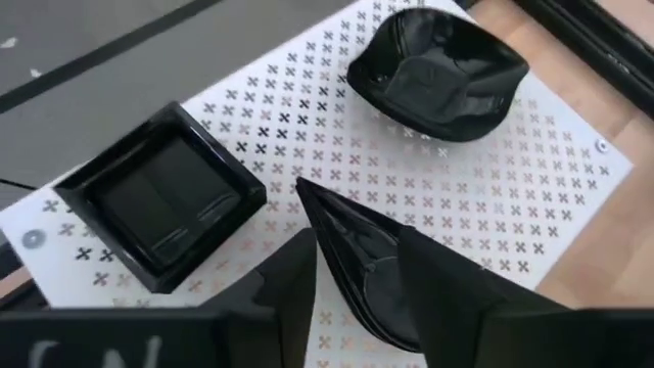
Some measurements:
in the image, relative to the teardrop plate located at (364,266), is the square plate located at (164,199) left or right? left
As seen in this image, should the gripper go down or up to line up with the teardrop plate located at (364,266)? down
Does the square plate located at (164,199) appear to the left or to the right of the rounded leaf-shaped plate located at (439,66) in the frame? left
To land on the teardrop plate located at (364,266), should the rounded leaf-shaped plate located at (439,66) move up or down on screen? down
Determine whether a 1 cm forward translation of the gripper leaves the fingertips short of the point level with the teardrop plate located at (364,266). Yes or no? yes
